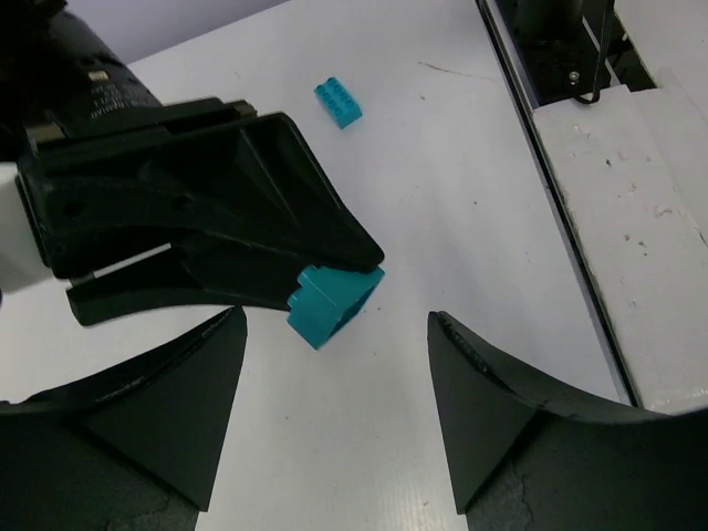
### If you set aside whichever of the small teal-blue plastic brick near (343, 107) and the teal-blue lego near (330, 295) is farther from the camera, is the teal-blue lego near (330, 295) what remains?
yes

### Suppose you skip the teal-blue lego near (330, 295) except when it is farther from the camera than the small teal-blue plastic brick near (343, 107). Do you skip the teal-blue lego near (330, 295)?
yes

